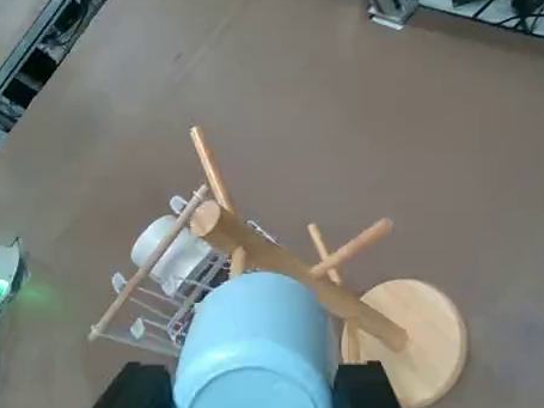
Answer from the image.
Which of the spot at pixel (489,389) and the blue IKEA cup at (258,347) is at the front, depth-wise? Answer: blue IKEA cup at (258,347)
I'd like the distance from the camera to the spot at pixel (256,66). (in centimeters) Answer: 95.8
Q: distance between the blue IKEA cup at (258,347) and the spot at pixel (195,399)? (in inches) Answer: 0.9
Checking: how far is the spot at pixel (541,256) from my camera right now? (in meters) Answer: 0.483
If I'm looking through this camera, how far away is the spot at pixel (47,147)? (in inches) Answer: 56.6
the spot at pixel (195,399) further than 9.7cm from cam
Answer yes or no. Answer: Yes.
